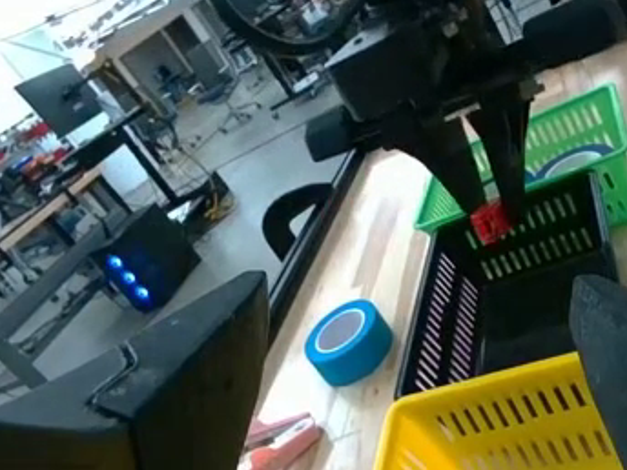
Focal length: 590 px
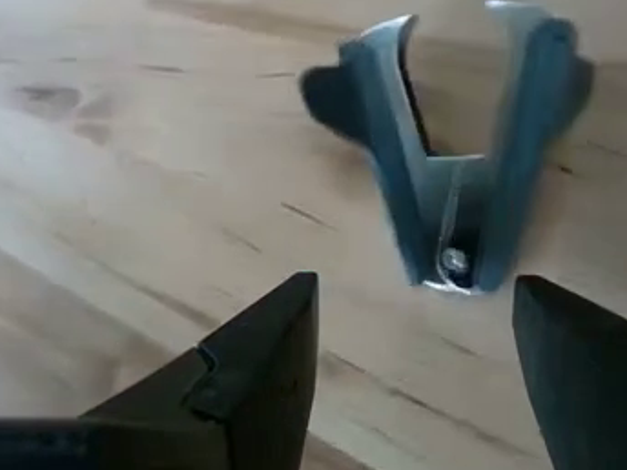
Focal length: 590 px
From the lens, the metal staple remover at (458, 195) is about 115 mm away.
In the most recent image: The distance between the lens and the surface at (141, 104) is 186 mm.
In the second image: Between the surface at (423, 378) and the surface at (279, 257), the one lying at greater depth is the surface at (279, 257).
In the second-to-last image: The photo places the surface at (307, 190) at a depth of 703 mm.
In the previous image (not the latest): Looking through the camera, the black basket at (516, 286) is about 383 mm away.
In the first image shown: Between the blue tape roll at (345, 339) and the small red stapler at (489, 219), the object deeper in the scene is the blue tape roll.
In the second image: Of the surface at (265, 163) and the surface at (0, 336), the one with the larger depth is the surface at (0, 336).
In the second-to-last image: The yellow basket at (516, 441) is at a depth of 261 mm.
